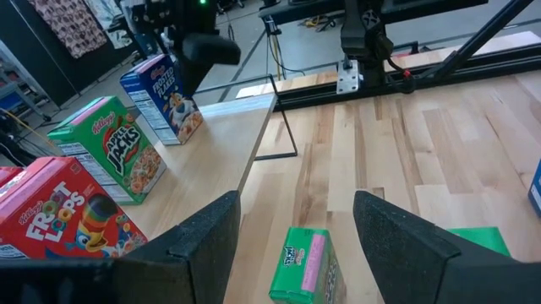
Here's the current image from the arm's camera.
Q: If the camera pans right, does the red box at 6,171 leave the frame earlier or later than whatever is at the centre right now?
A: Earlier
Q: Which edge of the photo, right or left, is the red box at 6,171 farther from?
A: Right
